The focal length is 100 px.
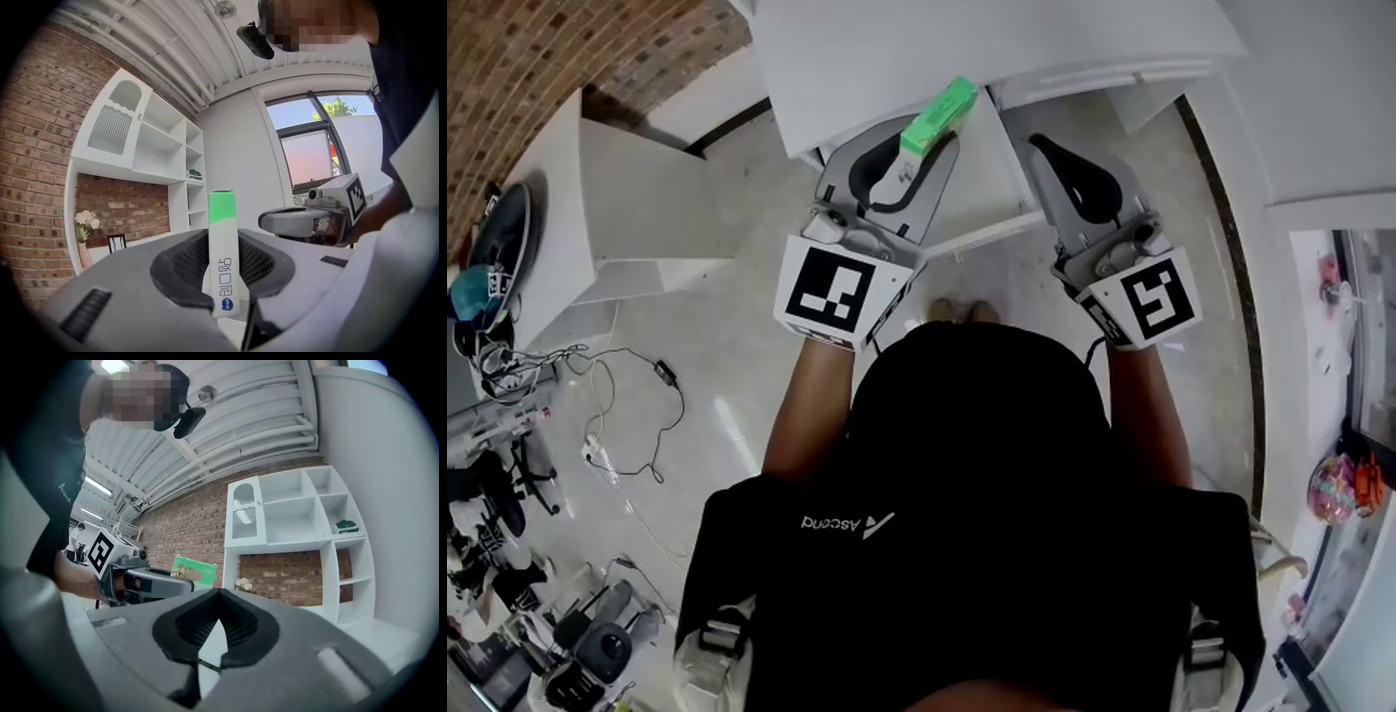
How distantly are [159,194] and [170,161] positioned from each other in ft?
1.089

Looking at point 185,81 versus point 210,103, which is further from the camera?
point 210,103

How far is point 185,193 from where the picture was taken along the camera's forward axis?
2.663 ft

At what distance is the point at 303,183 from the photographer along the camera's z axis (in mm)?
1154

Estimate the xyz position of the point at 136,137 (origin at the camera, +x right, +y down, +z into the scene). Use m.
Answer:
(-0.491, -0.218, 0.483)

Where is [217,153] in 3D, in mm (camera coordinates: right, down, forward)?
(-44, -298, 1439)

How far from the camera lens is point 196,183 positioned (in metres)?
0.975

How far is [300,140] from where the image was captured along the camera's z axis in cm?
131.0

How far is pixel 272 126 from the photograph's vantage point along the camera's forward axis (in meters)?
1.188

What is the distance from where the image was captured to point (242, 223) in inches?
43.64

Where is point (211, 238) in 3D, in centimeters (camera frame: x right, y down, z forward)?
(-0.8, 5.7, 8.4)

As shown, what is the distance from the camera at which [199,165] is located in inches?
45.31

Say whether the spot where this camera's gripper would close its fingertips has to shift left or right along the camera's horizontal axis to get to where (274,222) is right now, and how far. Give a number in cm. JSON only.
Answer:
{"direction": "right", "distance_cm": 6.6}

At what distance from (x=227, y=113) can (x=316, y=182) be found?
164.5 cm

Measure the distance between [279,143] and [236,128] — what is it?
625 millimetres

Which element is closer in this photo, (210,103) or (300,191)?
(300,191)

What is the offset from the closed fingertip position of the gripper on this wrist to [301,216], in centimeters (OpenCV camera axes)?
(10.2, 0.3, 0.5)

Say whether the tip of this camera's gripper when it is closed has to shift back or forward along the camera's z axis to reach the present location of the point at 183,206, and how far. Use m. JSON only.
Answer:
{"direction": "forward", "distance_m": 0.688}

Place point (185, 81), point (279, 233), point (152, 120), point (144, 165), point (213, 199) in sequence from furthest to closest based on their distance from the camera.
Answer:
point (185, 81), point (152, 120), point (144, 165), point (279, 233), point (213, 199)

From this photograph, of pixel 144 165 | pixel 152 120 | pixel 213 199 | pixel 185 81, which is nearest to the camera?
pixel 213 199

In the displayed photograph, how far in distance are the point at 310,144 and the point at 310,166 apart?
1.141ft

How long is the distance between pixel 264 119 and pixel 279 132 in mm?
337

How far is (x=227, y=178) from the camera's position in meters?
1.304

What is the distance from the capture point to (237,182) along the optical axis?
4.073 feet

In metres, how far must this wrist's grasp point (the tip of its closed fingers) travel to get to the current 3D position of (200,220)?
1.054

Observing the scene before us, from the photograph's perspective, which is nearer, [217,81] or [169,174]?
[169,174]

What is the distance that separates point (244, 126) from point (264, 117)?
11.82 inches
